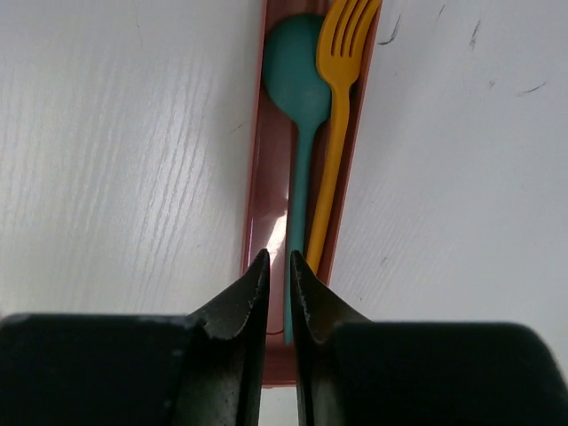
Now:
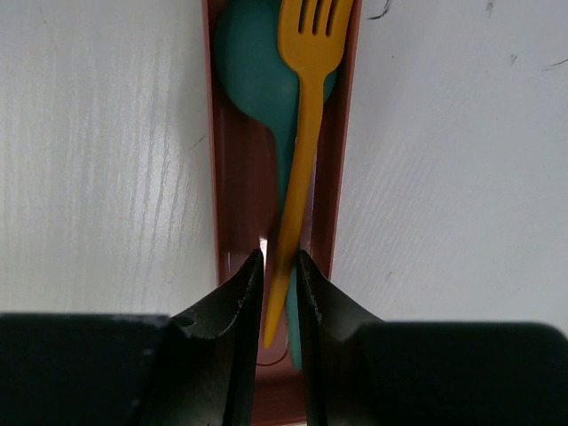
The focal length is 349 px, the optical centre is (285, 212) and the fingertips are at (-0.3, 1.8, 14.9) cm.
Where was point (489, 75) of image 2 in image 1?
[472, 96]
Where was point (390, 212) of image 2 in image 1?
[387, 203]
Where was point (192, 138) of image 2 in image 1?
[231, 123]
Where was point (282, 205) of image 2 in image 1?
[306, 191]
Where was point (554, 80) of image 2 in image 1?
[524, 104]
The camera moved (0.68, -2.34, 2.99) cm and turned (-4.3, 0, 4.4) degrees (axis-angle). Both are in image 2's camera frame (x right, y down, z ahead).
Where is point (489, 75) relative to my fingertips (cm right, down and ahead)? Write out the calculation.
In image 1: (472, 96)
Lens distortion: small
With the camera's turn undone = (472, 96) rotated by (4.3, 0, -4.4) degrees = (467, 51)
Parallax in y = 51 - 75 = -24 px
Pixels from centre = 51 - 212 = -161 px
Depth = (focal length × move down - pixels from centre × move ahead) / parallax = (349 × (-2.34) - (-161) × 2.99) / (-24) = (-816.66 - (-481.39)) / (-24) = -335.27 / (-24) = 14.0 cm
Right of the camera ≈ 8.3 cm
Down from the camera ≈ -5.6 cm
From the fingertips = (right, down, depth) - fingertips = (8.3, -5.6, 14.0) - (-0.3, 1.8, 14.9) = (8.6, -7.4, -0.9) cm
Between the fingers? no
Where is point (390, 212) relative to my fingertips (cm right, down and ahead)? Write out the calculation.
In image 1: (387, 203)
Lens distortion: small
With the camera's turn undone = (387, 203) rotated by (4.3, 0, -4.4) degrees = (386, 169)
Parallax in y = 169 - 212 = -43 px
Pixels from centre = 169 - 212 = -43 px
Depth = (focal length × move down - pixels from centre × move ahead) / parallax = (349 × (-2.34) - (-43) × 2.99) / (-43) = (-816.66 - (-128.57)) / (-43) = -688.09 / (-43) = 16.0 cm
Right of the camera = (x - centre x) × depth / focal length = (390 - 285) × 16.0 / 349 = 4.8 cm
Down from the camera = (y - centre y) × depth / focal length = (212 - 212) × 16.0 / 349 = 0.0 cm
From the fingertips = (right, down, depth) - fingertips = (4.8, 0.0, 16.0) - (-0.3, 1.8, 14.9) = (5.1, -1.8, 1.1) cm
Between the fingers? no
